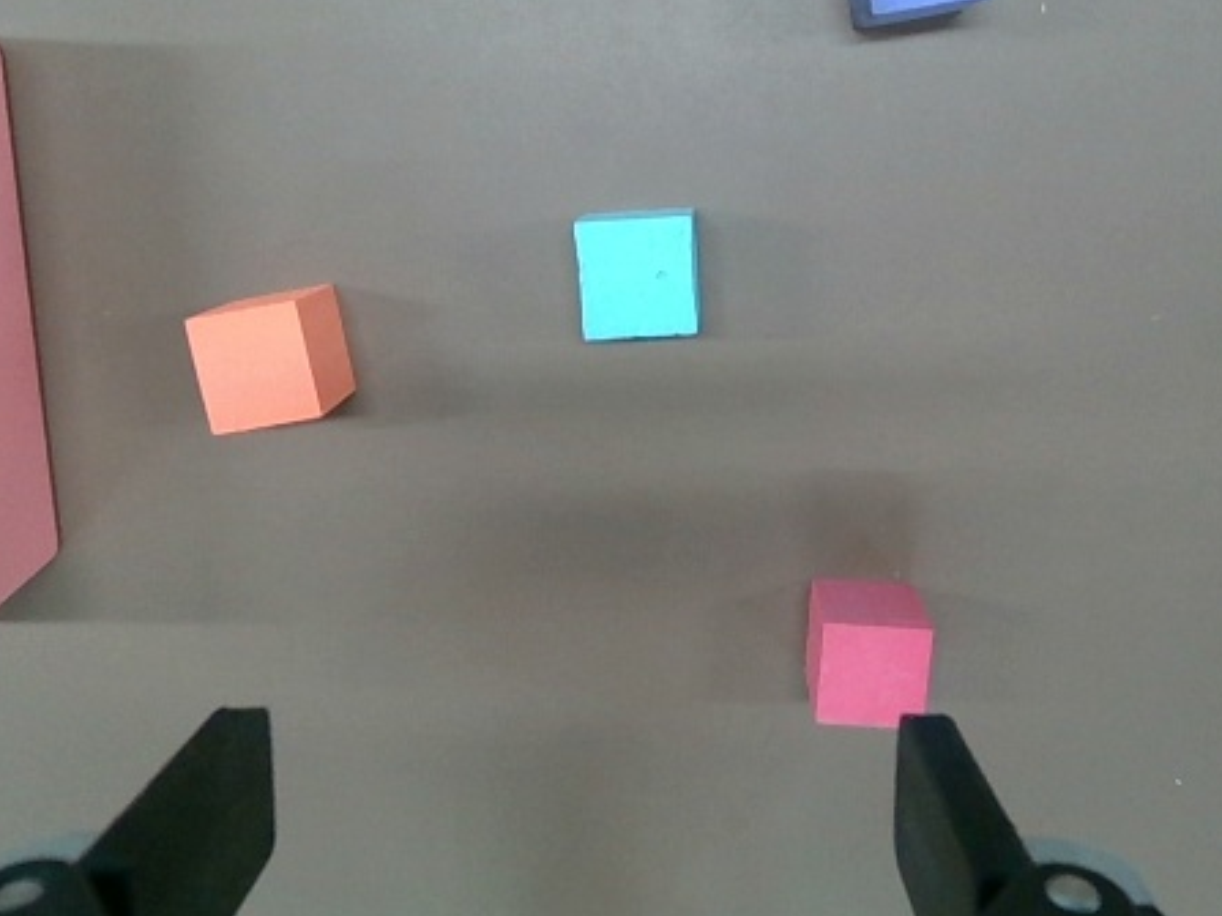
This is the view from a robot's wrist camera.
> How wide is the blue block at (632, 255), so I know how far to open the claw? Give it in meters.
0.058 meters.
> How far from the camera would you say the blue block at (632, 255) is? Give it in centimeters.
52.2 centimeters.
